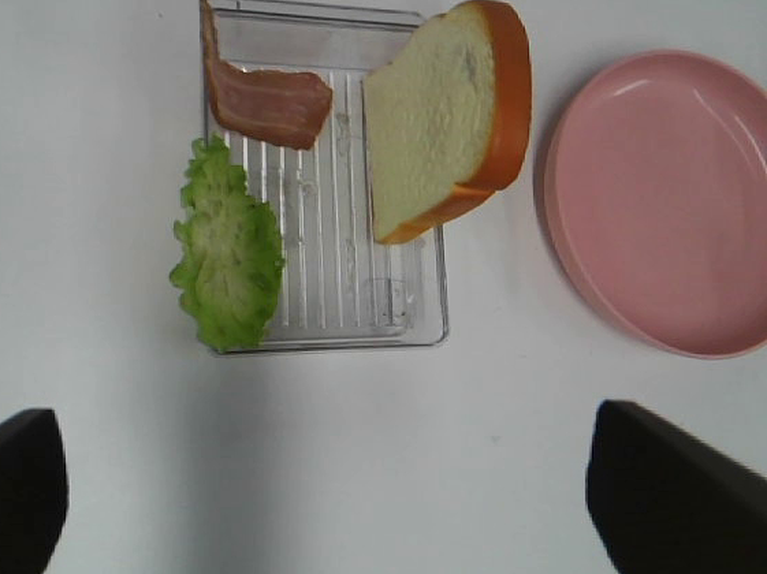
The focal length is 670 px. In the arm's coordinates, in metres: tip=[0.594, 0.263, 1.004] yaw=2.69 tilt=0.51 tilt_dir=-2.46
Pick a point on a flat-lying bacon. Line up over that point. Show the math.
Flat-lying bacon: pixel (279, 107)
Spot straight below the gripper: (204, 373)
Gap right in the image ≈ 0.041 m
Gap up in the image ≈ 0.161 m
Image right, in the arm's axes = (cos(yaw), sin(yaw)) = (cos(2.69), sin(2.69)) = (-0.900, 0.436)
Image up, in the arm's axes = (-sin(yaw), cos(yaw)) = (-0.436, -0.900)
Move = gap right * image right + gap up * image up = 0.041 * (-0.900, 0.436) + 0.161 * (-0.436, -0.900) = (-0.107, -0.127) m
Target = tip + move = (0.594, 0.263) + (-0.107, -0.127) = (0.487, 0.136) m
Length of the move = sqrt((-0.107)^2 + (-0.127)^2) = 0.166 m
Already lined up (within 0.02 m)? 0.166 >= 0.02, so no
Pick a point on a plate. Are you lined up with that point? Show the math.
Plate: pixel (655, 167)
Spot straight below the gripper: (204, 373)
Gap right in the image ≈ 0.304 m
Gap up in the image ≈ 0.142 m
Image right, in the arm's axes = (cos(yaw), sin(yaw)) = (cos(2.69), sin(2.69)) = (-0.900, 0.436)
Image up, in the arm's axes = (-sin(yaw), cos(yaw)) = (-0.436, -0.900)
Move = gap right * image right + gap up * image up = 0.304 * (-0.900, 0.436) + 0.142 * (-0.436, -0.900) = (-0.336, 0.005) m
Target = tip + move = (0.594, 0.263) + (-0.336, 0.005) = (0.258, 0.268) m
Length of the move = sqrt((-0.336)^2 + 0.005^2) = 0.336 m
Lined up (within 0.02 m)? 0.336 >= 0.02, so no
